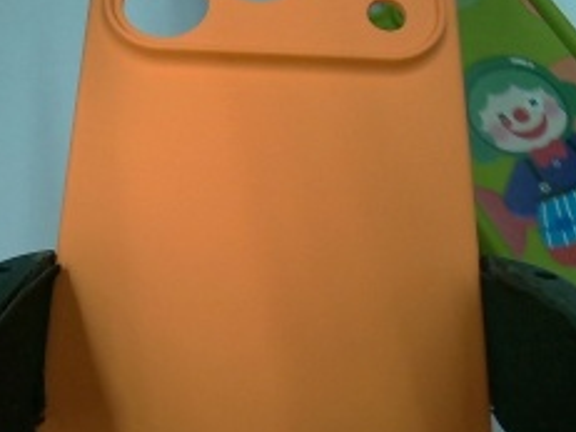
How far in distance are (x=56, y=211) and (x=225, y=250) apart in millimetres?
113

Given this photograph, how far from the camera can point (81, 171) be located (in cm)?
8.4

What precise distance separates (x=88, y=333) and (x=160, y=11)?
0.162 m

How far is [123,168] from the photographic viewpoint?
8.5 centimetres

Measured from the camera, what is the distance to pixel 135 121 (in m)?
0.087

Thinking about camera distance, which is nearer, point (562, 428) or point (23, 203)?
point (562, 428)

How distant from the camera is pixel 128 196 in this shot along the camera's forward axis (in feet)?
0.275

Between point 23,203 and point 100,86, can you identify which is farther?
point 23,203

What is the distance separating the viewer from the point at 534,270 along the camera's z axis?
86mm

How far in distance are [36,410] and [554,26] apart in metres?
0.214

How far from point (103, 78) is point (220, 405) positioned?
0.184 feet

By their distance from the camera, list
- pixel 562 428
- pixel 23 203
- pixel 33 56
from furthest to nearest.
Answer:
pixel 33 56 → pixel 23 203 → pixel 562 428

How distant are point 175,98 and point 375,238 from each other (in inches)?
1.55

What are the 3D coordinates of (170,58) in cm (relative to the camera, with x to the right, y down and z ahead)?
(-2.0, -2.6, 9.1)

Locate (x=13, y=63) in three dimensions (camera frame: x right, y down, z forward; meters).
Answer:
(-0.101, -0.057, 0.191)

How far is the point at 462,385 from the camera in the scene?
0.271 feet

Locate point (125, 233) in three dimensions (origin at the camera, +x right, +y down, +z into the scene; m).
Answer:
(-0.025, 0.003, 0.082)

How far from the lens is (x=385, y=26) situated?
3.96 inches

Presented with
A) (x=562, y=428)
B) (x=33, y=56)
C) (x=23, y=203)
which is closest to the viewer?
(x=562, y=428)

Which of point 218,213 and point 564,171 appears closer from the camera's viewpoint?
point 218,213

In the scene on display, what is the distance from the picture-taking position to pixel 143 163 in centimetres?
8.6

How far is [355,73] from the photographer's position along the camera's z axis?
0.094 m
